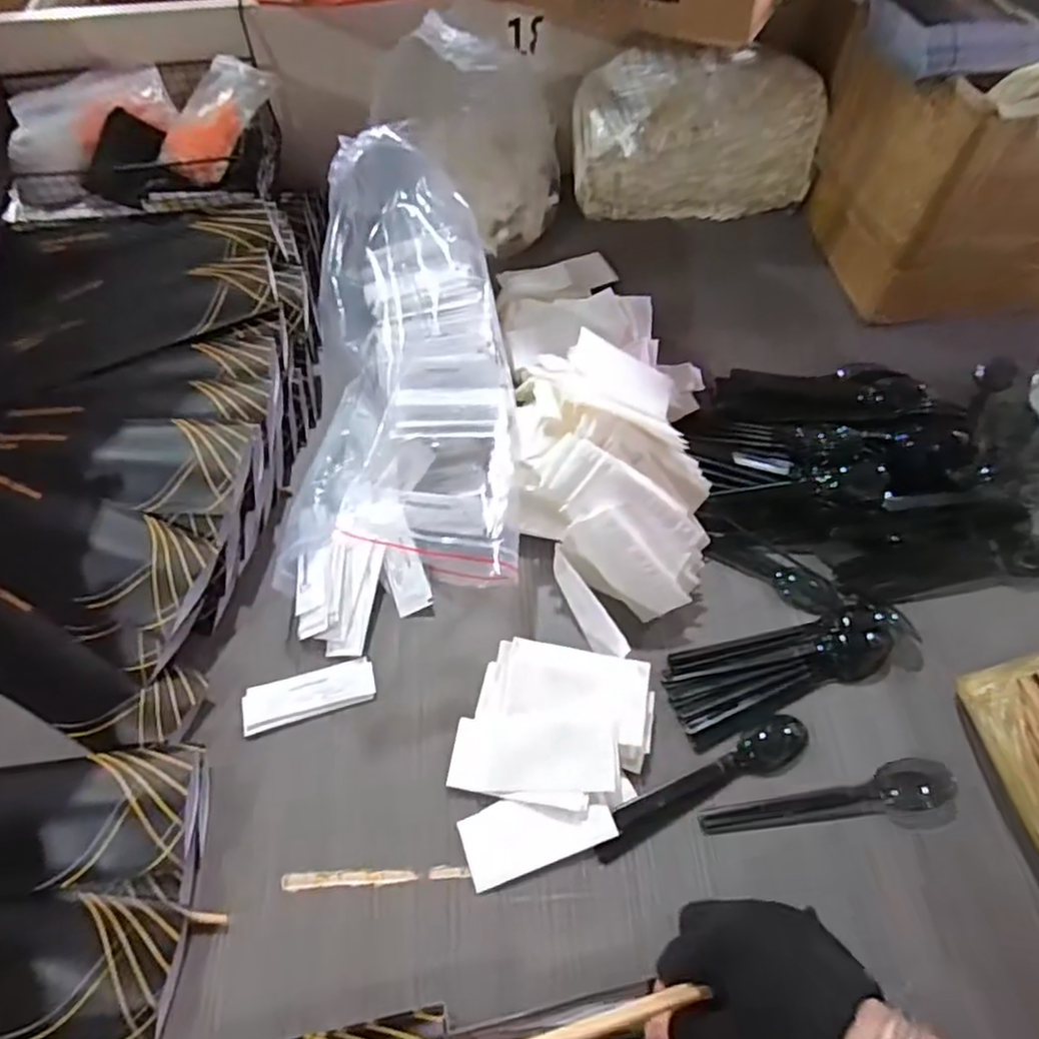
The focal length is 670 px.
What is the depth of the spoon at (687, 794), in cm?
45.7
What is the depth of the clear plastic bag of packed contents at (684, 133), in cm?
73.9
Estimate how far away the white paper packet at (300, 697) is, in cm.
49.3
